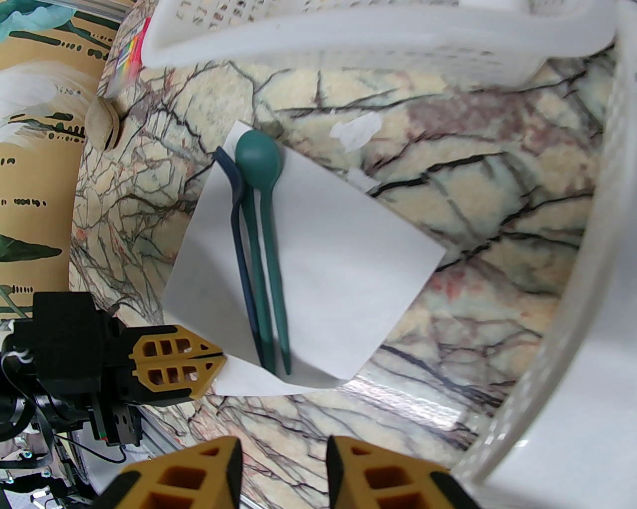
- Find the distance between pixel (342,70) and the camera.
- approximately 8.0 in
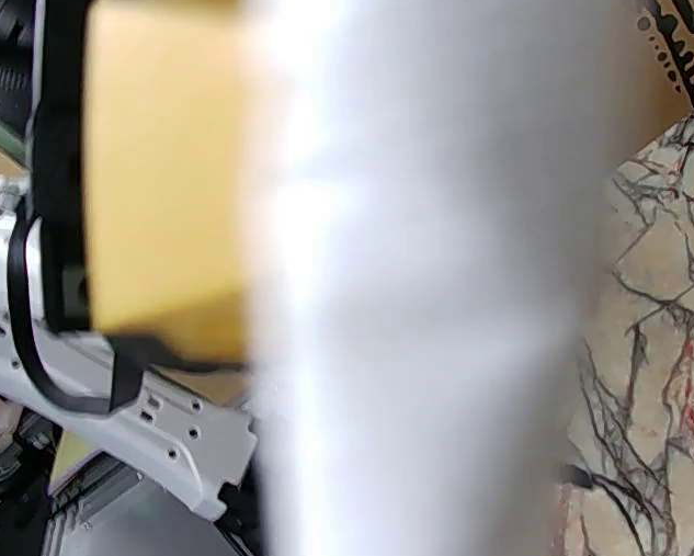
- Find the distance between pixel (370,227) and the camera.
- approximately 1.5 in
